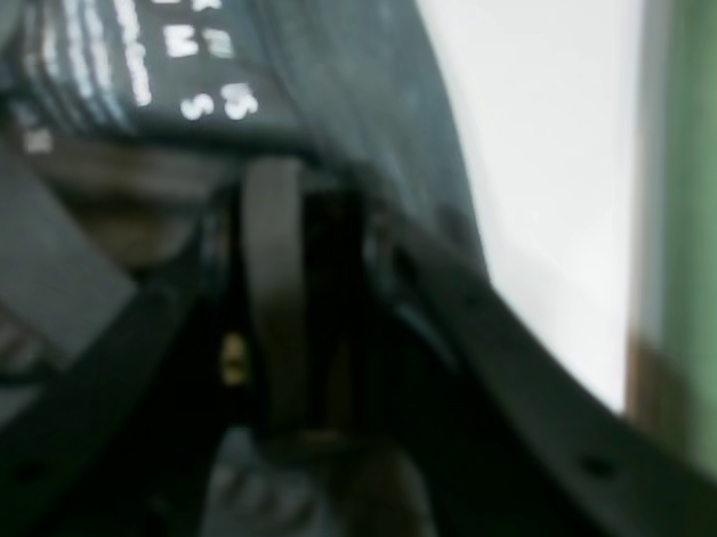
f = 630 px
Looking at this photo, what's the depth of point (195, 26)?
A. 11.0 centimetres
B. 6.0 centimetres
A
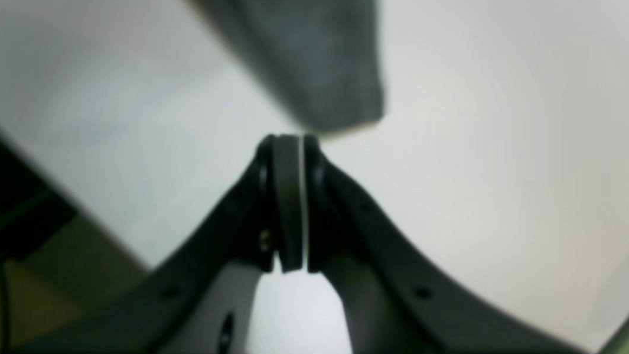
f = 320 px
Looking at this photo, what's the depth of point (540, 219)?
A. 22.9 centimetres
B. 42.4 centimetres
A
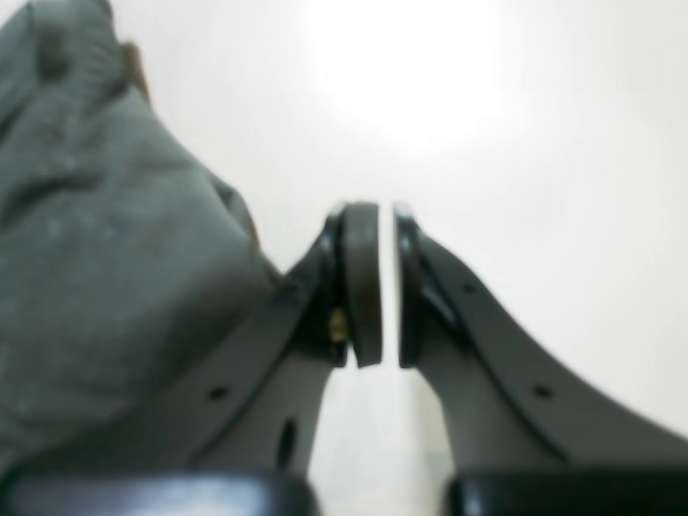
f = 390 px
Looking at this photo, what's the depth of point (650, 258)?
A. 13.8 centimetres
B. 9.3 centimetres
A
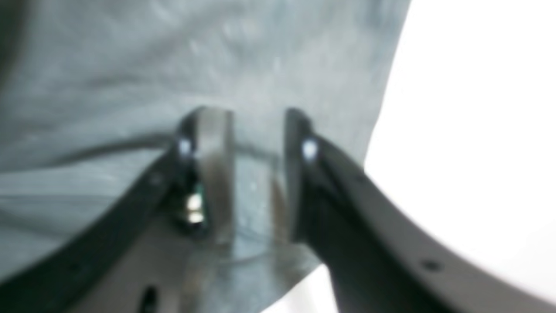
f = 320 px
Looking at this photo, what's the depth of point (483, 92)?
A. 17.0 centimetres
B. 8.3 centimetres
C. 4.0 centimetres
A
